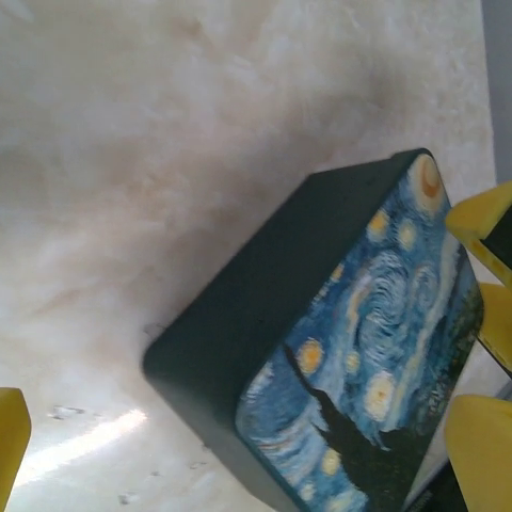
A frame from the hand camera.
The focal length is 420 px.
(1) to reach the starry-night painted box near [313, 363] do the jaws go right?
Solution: Yep
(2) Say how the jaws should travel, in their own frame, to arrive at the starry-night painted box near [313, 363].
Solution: 29 mm right, 33 mm down, 57 mm forward
